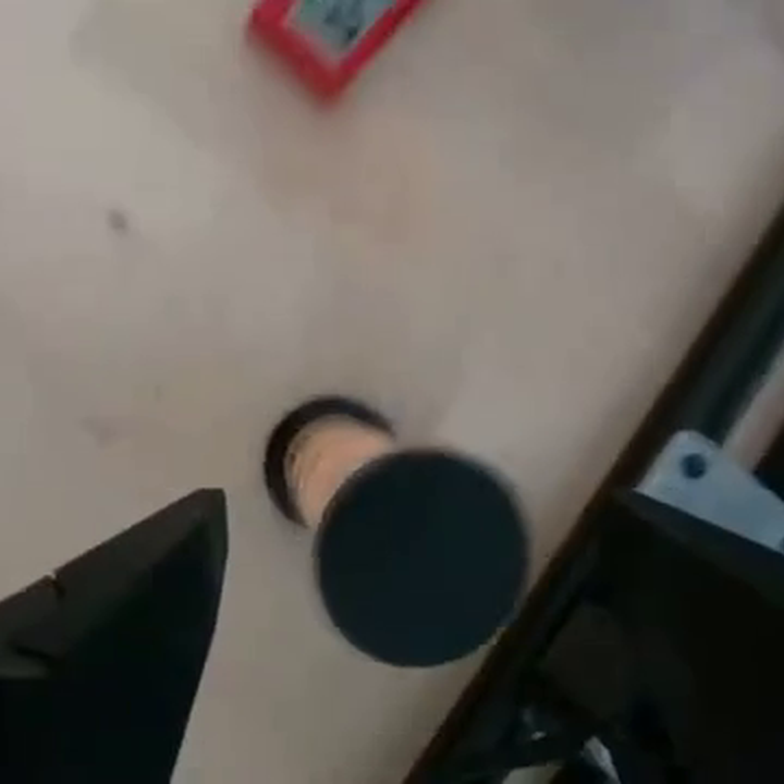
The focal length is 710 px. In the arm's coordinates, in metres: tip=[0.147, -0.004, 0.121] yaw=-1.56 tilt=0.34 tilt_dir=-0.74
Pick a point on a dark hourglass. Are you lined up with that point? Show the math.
Dark hourglass: pixel (393, 534)
Where the gripper would land: (363, 475)
Offset right in the picture ≈ 0.006 m
Offset up in the picture ≈ -0.012 m
Picture right, in the arm's axes = (cos(yaw), sin(yaw)) = (cos(-1.56), sin(-1.56)) = (0.011, -1.000)
Picture up, in the arm's axes = (-sin(yaw), cos(yaw)) = (1.000, 0.011)
Move = offset right * picture right + offset up * picture up = 0.006 * (0.011, -1.000) + (-0.012) * (1.000, 0.011) = (-0.012, -0.006) m
New position = tip + move = (0.147, -0.004) + (-0.012, -0.006) = (0.135, -0.010) m
Length of the move = sqrt((-0.012)^2 + (-0.006)^2) = 0.013 m
Lined up (within 0.02 m)? 0.013 < 0.02, so yes
